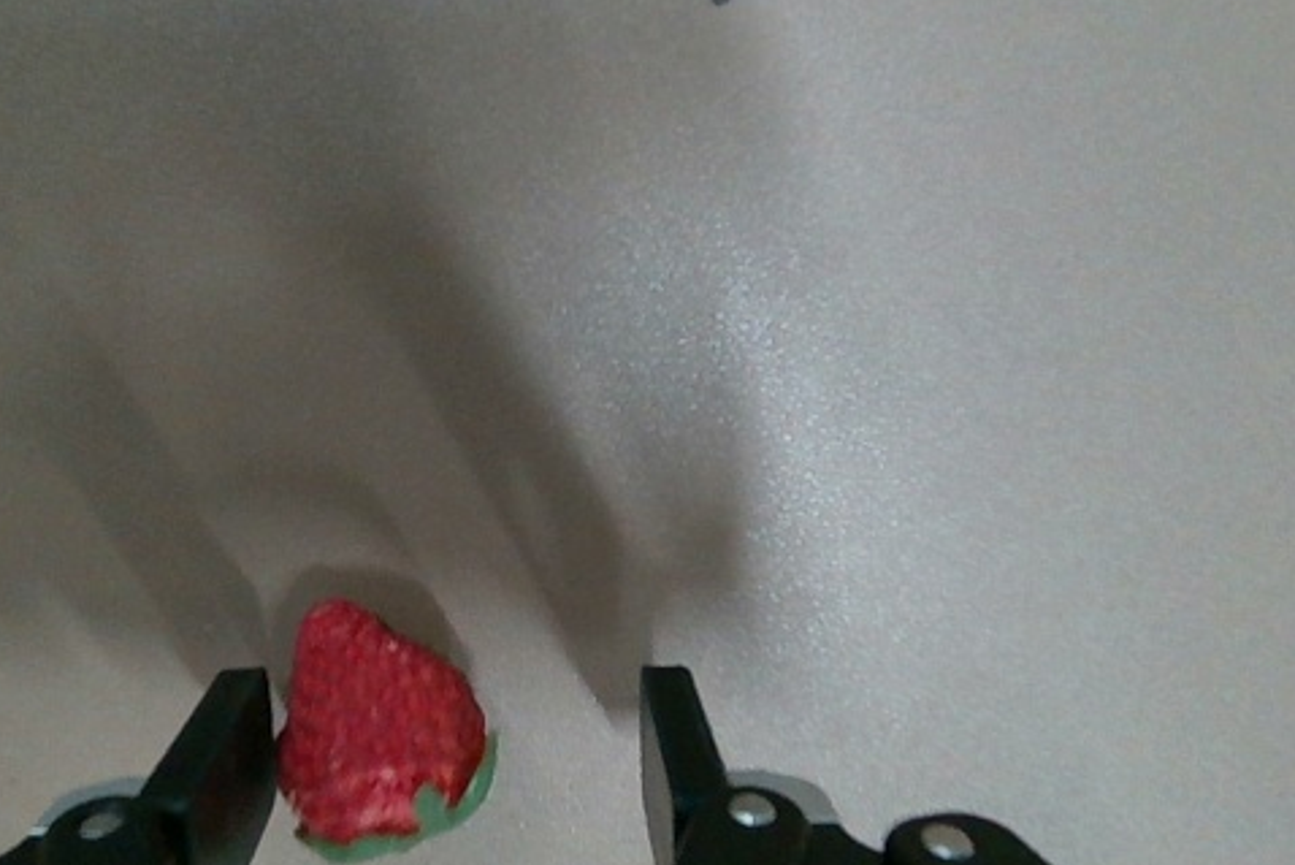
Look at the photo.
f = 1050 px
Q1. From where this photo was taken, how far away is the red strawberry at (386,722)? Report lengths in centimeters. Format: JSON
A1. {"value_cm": 14}

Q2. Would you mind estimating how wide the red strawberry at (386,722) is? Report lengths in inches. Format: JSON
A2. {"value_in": 1}

